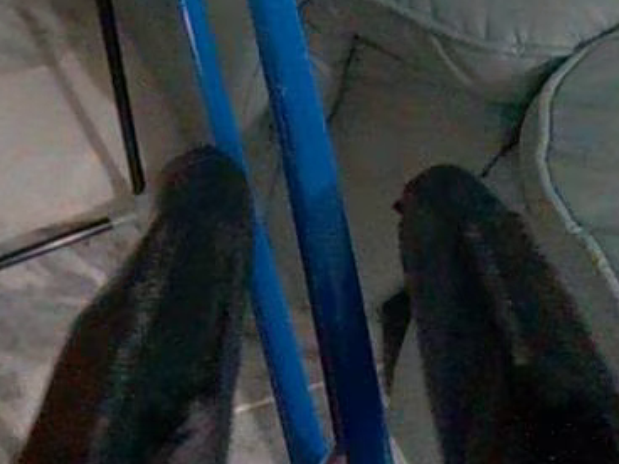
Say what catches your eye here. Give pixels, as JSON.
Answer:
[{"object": "empty blue hanger", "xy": [291, 153]}]

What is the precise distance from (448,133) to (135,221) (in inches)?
21.87

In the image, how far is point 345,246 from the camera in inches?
4.01

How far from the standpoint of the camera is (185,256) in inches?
2.90

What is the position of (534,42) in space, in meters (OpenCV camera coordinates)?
(0.140, -0.118, 0.420)

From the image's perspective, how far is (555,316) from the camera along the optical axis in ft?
0.227

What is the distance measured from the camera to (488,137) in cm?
47.9

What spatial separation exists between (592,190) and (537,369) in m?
0.351

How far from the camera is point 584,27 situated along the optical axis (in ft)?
1.378

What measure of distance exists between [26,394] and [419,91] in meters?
0.586

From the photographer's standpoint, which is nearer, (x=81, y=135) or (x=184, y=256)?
(x=184, y=256)

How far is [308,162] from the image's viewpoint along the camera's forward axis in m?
0.104

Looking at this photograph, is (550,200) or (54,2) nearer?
(550,200)

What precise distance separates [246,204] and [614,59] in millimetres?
382

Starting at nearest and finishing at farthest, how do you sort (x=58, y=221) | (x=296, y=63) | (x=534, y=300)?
(x=534, y=300) → (x=296, y=63) → (x=58, y=221)

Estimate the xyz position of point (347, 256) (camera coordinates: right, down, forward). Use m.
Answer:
(0.006, 0.003, 0.102)

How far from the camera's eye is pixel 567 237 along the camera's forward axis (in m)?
0.397

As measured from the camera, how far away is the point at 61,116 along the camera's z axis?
39.81 inches
